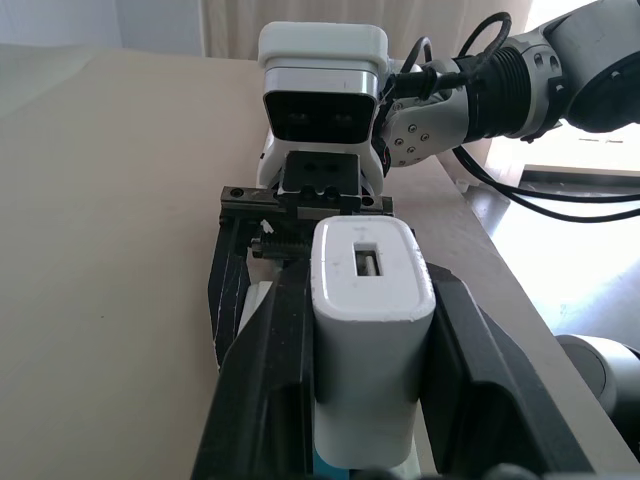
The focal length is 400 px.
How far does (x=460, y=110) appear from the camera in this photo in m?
0.242

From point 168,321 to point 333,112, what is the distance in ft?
0.388

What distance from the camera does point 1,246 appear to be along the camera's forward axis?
213 millimetres

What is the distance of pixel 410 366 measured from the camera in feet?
0.239

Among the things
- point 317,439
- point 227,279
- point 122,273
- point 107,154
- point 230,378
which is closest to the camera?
point 230,378

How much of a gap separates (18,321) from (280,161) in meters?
0.140

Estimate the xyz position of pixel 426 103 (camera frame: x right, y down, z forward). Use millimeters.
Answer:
(64, -83, 236)

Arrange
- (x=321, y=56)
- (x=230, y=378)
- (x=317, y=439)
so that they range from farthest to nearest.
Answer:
1. (x=321, y=56)
2. (x=317, y=439)
3. (x=230, y=378)

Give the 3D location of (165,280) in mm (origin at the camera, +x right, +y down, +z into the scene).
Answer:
(-79, 20, 202)

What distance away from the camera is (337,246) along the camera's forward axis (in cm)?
8.3

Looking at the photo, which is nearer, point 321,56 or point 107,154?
point 321,56

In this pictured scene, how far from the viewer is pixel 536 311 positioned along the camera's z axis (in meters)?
0.204

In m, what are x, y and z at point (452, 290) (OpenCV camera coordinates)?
(0.027, 0.010, 0.080)

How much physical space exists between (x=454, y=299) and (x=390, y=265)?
0.014 meters

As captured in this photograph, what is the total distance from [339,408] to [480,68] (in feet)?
0.720

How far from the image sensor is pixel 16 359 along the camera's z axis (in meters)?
0.159

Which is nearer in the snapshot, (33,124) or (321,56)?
(321,56)

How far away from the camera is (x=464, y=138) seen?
26.1cm

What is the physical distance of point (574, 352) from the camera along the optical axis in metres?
0.317

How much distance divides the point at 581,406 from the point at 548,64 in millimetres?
193

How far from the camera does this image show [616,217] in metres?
0.268

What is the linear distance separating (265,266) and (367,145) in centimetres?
8.1

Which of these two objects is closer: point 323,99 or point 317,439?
point 317,439
